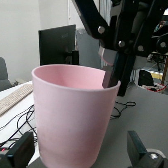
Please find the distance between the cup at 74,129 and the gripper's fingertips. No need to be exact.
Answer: about 2 cm
